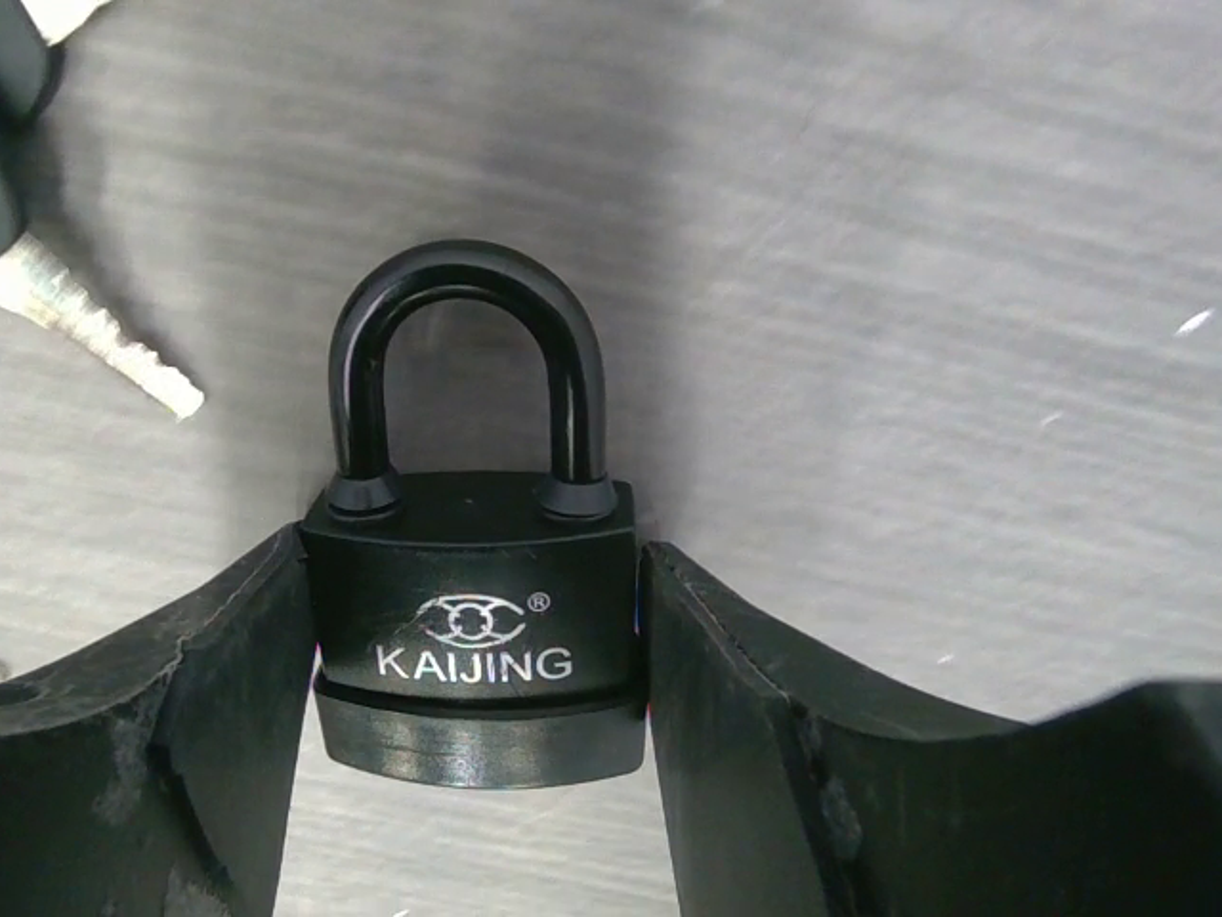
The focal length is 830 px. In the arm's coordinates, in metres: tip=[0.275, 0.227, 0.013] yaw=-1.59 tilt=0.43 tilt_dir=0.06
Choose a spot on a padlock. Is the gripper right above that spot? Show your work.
Padlock: pixel (480, 682)
Going straight down, the gripper lands at: (482, 554)
Error right in the image ≈ 0.001 m
Error up in the image ≈ -0.007 m
Image right, in the arm's axes = (cos(yaw), sin(yaw)) = (cos(-1.59), sin(-1.59)) = (-0.019, -1.000)
Image up, in the arm's axes = (-sin(yaw), cos(yaw)) = (1.000, -0.019)
Move = error right × image right + error up × image up = 0.001 × (-0.019, -1.000) + (-0.007) × (1.000, -0.019) = (-0.007, -0.001) m
New position = tip + move = (0.275, 0.227) + (-0.007, -0.001) = (0.268, 0.226) m
Distance to move = √((-0.007)² + (-0.001)²) = 0.007 m
Lined up (within 0.02 m)? 0.007 < 0.02, so yes
